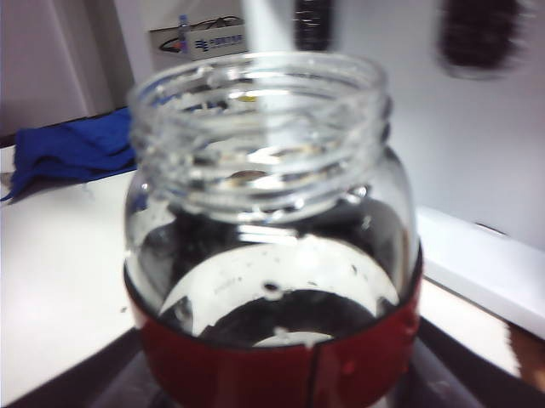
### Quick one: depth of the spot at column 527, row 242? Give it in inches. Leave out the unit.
9.4

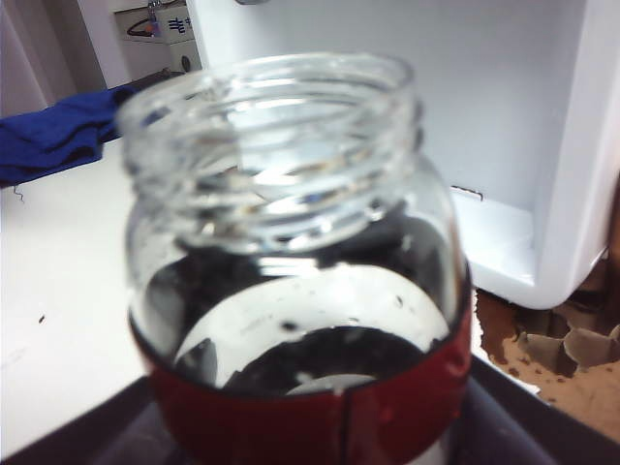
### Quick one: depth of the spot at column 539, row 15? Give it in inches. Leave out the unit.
7.0

